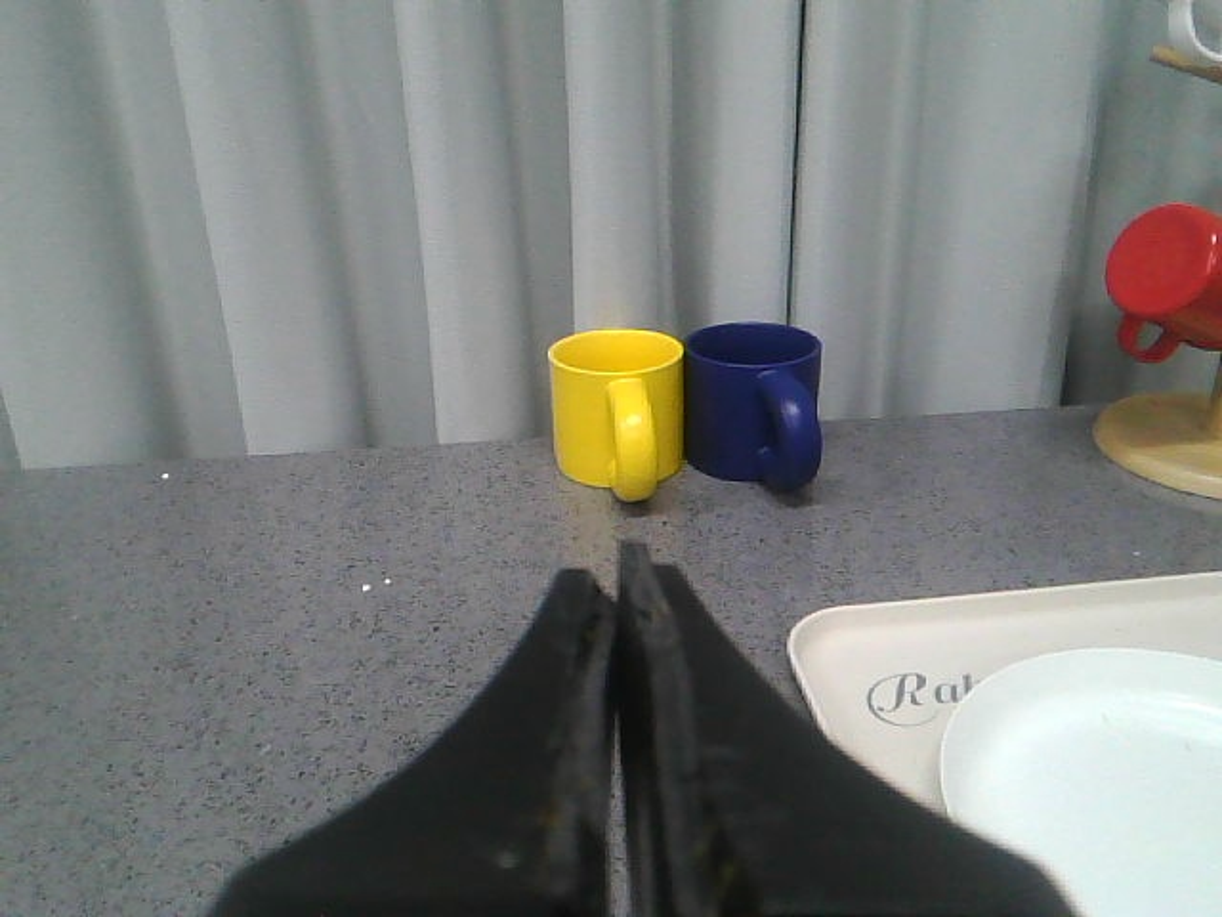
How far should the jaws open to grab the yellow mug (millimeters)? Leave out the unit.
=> 83
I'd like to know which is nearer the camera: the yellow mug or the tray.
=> tray
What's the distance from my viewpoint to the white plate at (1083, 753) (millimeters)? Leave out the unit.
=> 375
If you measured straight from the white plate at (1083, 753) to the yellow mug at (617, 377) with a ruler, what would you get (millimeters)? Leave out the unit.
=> 311
